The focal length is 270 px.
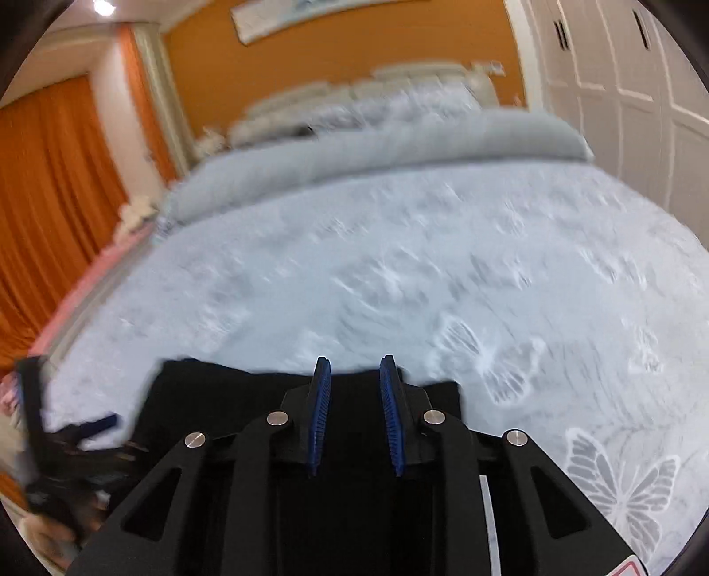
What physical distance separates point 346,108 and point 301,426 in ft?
4.678

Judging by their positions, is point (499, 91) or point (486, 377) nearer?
point (486, 377)

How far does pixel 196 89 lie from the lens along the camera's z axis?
152.8cm

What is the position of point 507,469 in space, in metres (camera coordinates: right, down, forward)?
(0.040, 0.046, 0.055)

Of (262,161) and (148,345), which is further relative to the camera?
(262,161)

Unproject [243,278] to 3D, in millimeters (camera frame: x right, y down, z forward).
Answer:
(-203, -37, 470)

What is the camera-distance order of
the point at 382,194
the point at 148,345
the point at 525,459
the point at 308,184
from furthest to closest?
the point at 308,184 > the point at 382,194 > the point at 148,345 > the point at 525,459

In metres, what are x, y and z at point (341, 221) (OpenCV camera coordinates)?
(-0.029, -0.157, 0.550)

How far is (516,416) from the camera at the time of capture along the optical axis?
182mm

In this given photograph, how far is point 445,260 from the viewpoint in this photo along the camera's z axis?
1.193ft

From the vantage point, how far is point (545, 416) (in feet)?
0.561

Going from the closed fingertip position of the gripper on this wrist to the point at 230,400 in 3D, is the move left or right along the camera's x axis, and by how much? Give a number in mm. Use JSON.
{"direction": "left", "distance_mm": 114}

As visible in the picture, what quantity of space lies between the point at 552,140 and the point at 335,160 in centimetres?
73.2

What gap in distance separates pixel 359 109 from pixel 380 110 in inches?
4.04

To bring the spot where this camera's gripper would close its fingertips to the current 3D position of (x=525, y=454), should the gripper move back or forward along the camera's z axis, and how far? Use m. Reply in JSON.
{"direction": "back", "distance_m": 0.074}

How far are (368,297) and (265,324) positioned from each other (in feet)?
0.459

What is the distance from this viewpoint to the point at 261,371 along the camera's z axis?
28.9 centimetres

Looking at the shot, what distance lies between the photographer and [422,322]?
289 mm

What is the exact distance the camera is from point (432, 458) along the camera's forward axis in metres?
0.065

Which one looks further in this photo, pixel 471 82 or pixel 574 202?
pixel 471 82

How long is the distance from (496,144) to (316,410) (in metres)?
0.890

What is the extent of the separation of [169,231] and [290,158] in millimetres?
679

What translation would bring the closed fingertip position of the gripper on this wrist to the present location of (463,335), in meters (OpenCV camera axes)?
(0.108, 0.001, 0.132)

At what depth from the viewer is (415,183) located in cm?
63.8

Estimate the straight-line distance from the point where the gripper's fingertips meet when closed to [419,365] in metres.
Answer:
0.136

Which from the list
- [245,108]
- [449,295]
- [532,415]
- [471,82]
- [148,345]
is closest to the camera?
[532,415]

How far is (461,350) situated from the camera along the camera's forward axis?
0.815 feet
